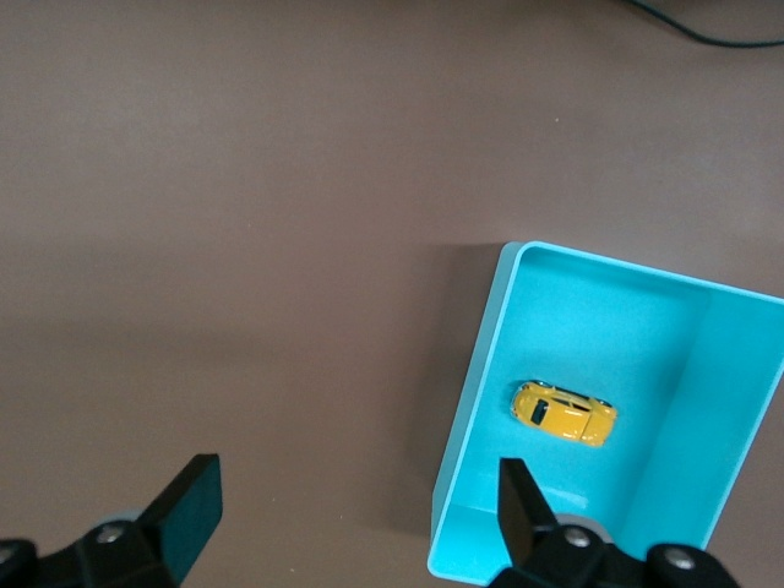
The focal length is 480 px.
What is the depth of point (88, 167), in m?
0.464
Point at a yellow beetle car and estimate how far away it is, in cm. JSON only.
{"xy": [545, 407], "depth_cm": 46.9}
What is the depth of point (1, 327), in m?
0.500
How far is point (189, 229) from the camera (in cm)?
47.5
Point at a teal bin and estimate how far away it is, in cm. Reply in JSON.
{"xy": [684, 352], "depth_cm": 48.5}
